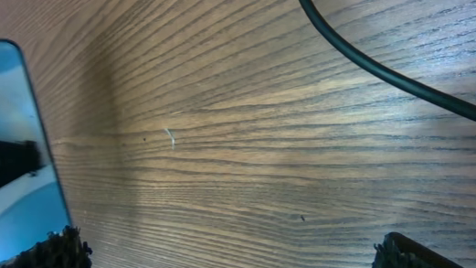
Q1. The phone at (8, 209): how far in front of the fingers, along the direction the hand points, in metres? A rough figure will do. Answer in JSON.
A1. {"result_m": 0.08}

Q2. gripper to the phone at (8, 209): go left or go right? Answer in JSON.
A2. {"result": "left"}

